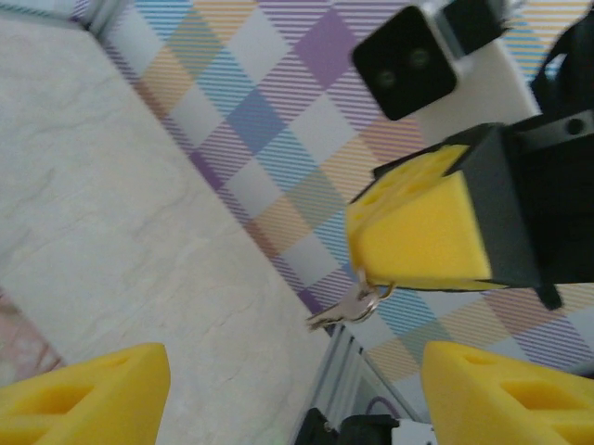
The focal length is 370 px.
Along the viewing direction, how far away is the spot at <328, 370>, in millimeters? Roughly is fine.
620
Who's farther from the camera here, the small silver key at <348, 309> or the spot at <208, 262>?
spot at <208, 262>
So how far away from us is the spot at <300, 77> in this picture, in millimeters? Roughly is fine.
611
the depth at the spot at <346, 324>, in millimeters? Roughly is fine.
738
